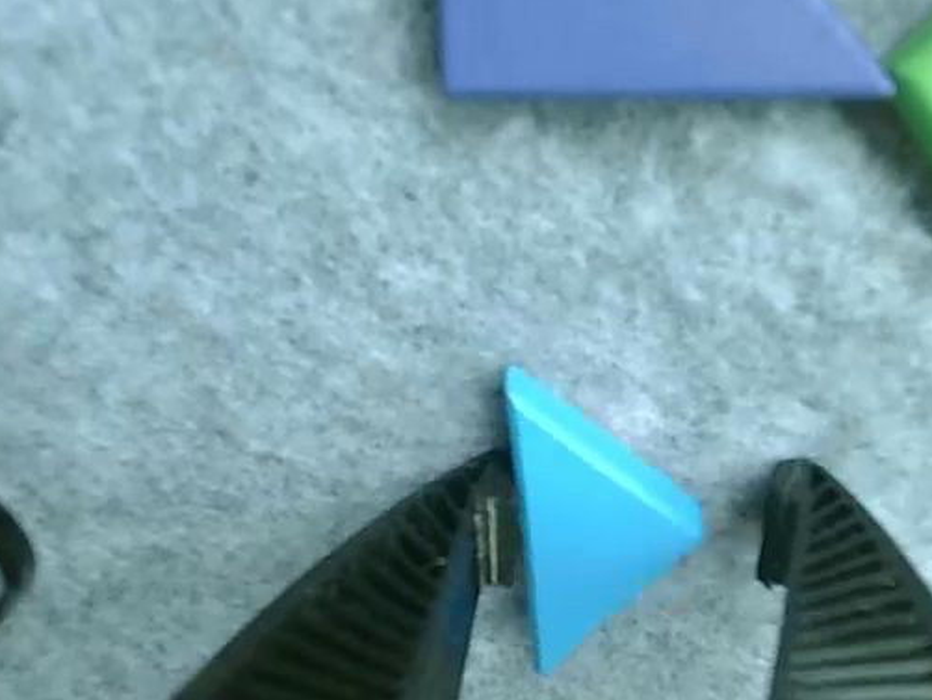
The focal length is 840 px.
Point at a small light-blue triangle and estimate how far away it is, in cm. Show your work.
Position in the image: (589, 526)
Opposite edges: (521, 520), (693, 501)
Span in pixels = sqrt((693 - 521)**2 + (520 - 501)**2) = 173 px
Real span ~ 2.4 cm
Distance = focal length * real span / span in pixels = 840 * 2.4 / 173 = 11.7 cm
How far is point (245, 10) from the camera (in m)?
0.09
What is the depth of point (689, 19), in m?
0.08
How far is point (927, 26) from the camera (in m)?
0.09
